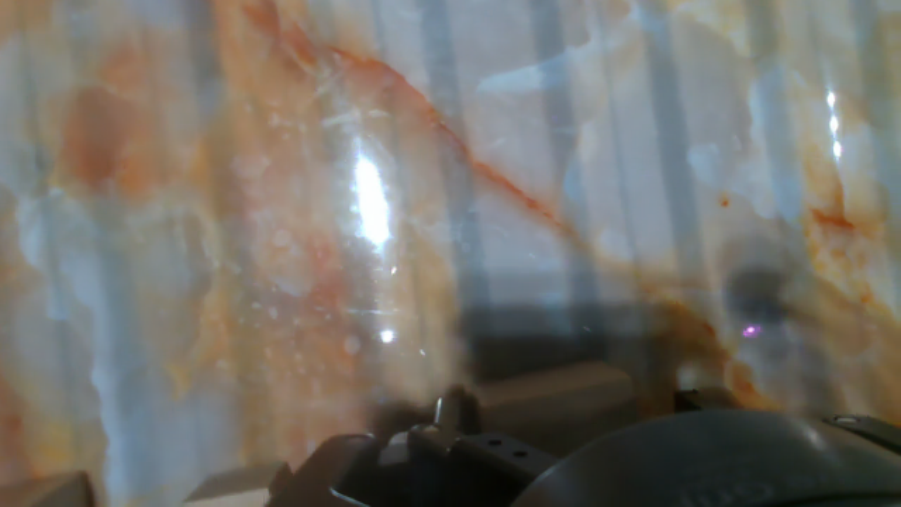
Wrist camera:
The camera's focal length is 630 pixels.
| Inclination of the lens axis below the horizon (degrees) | 87 |
